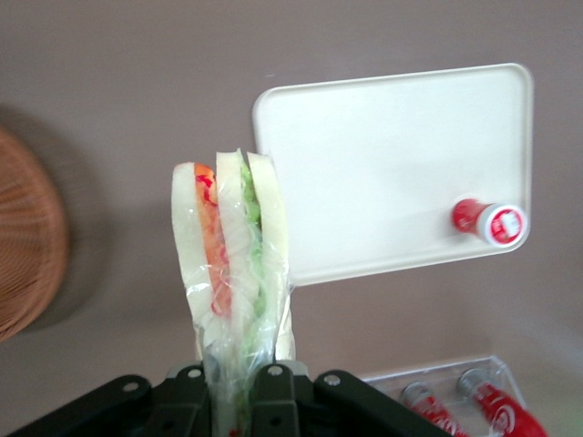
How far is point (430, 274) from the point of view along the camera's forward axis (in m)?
0.53

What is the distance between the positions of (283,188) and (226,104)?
12.9 cm

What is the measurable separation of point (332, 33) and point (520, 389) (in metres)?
0.63

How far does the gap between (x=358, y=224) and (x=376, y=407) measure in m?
0.41

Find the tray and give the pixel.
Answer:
[382, 163]

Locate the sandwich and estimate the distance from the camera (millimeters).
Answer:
(233, 263), 140 millimeters

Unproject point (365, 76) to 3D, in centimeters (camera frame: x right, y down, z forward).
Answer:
(9.4, -19.2, 46.2)

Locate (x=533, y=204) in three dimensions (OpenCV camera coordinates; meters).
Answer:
(0.356, -0.028, 0.523)

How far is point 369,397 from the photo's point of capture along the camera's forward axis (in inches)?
3.95

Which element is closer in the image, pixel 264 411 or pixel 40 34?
pixel 264 411

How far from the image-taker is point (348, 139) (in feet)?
1.55

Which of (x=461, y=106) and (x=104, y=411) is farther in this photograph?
(x=461, y=106)

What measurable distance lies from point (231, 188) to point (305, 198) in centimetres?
32.7

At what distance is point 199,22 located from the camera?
16.84 inches

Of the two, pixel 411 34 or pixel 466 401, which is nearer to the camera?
pixel 411 34

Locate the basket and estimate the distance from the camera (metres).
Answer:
(27, 246), 0.437 metres

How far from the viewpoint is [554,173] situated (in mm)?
517

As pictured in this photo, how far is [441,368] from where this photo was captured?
557mm

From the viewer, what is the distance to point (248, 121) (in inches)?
17.94

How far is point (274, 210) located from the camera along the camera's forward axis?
0.517 feet
